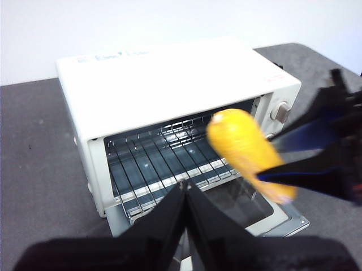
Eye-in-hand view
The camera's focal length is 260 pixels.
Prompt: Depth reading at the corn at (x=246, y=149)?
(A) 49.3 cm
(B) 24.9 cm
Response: (B)

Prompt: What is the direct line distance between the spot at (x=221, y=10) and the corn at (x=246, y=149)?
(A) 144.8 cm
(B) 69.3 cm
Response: (B)

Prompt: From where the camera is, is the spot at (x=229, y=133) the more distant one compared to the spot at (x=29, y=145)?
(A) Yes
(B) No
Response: (B)

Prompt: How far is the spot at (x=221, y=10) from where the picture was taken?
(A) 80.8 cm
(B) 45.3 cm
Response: (A)

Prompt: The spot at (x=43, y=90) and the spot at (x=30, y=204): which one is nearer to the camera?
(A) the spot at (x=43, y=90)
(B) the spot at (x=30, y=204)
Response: (B)

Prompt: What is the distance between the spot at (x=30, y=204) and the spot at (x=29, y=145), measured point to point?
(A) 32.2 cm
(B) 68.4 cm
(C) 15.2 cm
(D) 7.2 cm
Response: (C)

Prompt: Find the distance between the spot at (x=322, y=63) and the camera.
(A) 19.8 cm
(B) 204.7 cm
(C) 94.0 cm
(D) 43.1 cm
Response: (C)

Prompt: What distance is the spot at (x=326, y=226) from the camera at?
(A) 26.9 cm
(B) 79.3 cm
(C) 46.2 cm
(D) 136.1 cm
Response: (C)

